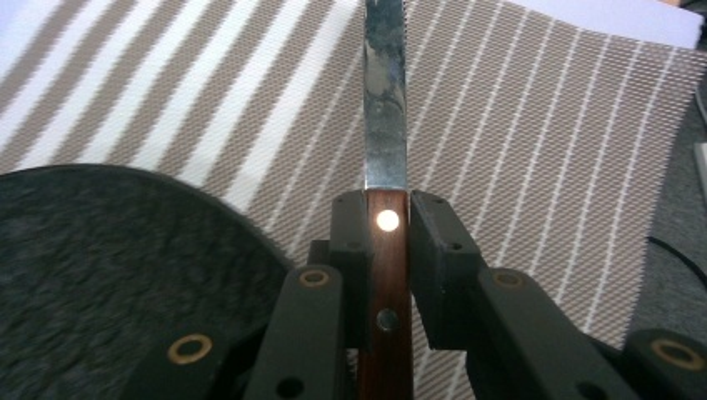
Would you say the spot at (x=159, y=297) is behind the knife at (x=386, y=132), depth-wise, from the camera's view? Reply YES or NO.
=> YES
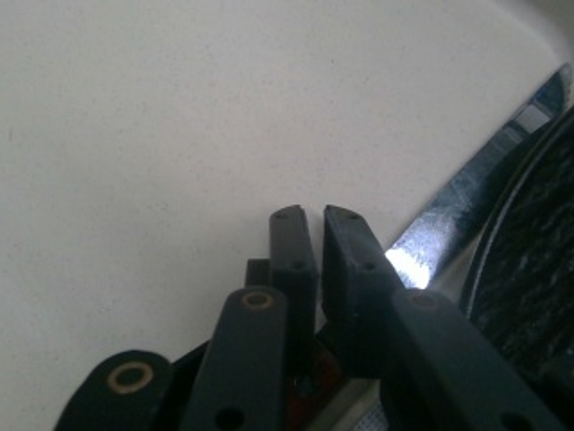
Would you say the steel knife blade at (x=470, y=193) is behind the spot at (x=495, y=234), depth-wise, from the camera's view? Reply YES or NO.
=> YES
